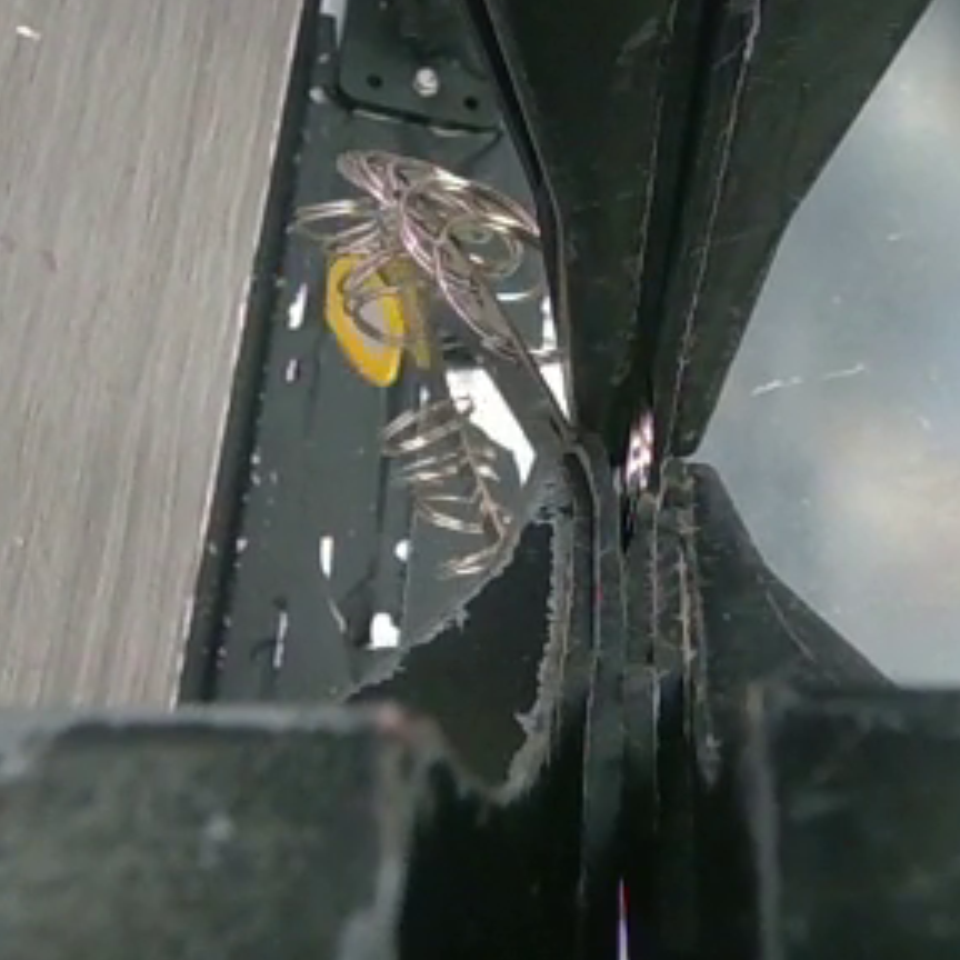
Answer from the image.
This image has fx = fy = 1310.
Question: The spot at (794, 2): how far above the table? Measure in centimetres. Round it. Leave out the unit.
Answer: 40

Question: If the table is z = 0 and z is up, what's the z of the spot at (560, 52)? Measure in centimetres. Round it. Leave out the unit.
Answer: 39

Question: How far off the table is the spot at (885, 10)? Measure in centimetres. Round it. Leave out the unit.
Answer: 40

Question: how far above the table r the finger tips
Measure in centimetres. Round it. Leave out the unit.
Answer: 34

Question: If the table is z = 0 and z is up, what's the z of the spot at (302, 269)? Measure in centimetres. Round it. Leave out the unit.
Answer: 0

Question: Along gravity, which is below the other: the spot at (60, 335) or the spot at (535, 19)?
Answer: spot at (60, 335)

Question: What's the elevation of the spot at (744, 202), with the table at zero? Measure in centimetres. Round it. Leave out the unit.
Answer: 38

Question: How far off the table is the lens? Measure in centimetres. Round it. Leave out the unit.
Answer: 47

